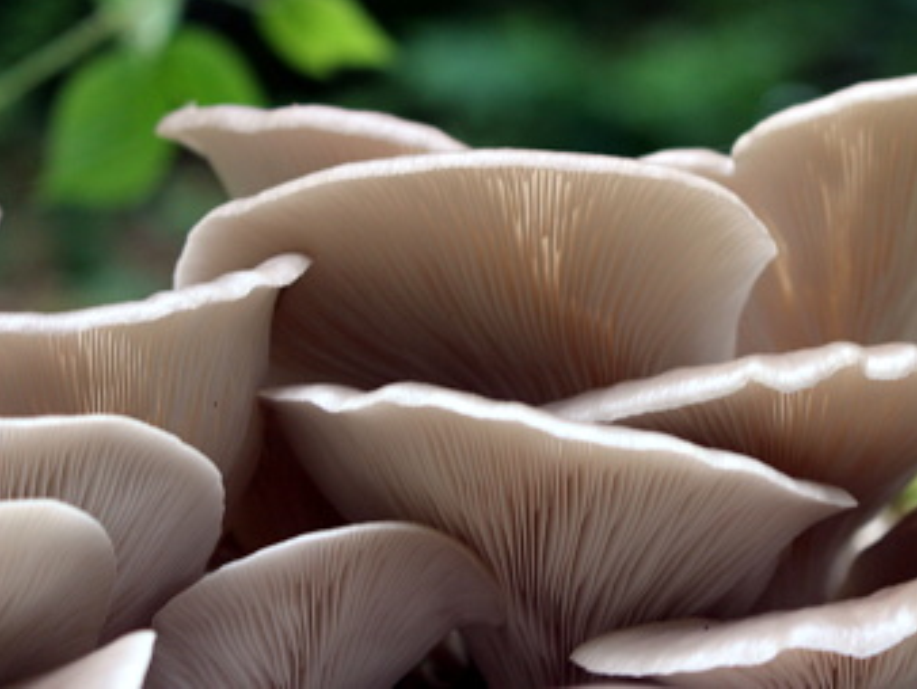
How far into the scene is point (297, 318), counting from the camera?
28.2 cm
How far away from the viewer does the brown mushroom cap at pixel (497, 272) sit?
27.4 cm
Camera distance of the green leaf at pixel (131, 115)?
40.4 cm
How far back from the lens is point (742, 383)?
25.5 cm
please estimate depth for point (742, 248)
27.0 cm
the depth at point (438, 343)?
28.5 cm
